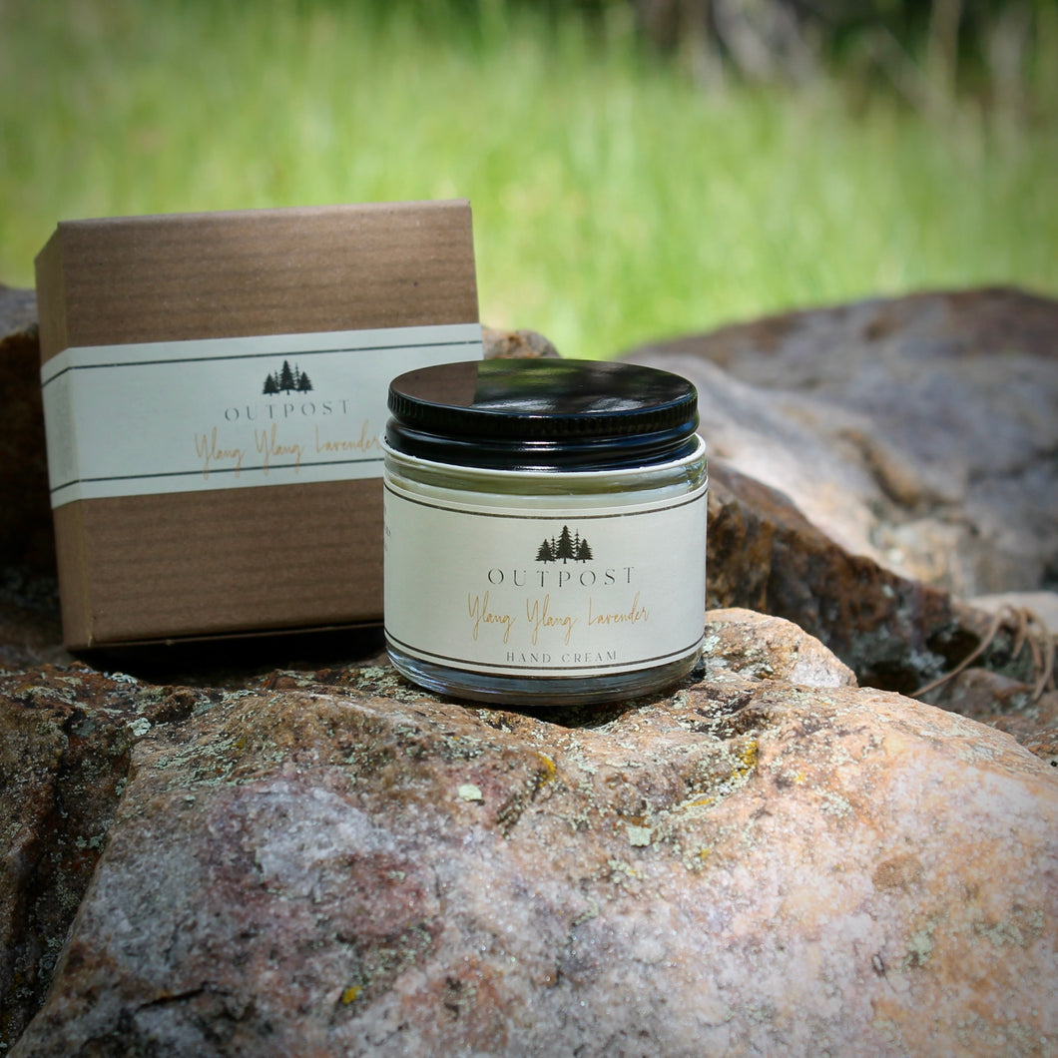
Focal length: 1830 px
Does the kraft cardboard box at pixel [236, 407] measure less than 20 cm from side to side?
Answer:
Yep
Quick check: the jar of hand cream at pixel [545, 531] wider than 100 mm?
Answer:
Nope
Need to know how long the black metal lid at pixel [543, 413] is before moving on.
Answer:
5.5 cm
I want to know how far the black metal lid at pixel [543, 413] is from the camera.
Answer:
32.4 cm
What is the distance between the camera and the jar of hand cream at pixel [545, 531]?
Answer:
32.8 cm
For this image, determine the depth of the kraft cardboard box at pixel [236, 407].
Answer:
39.0 cm
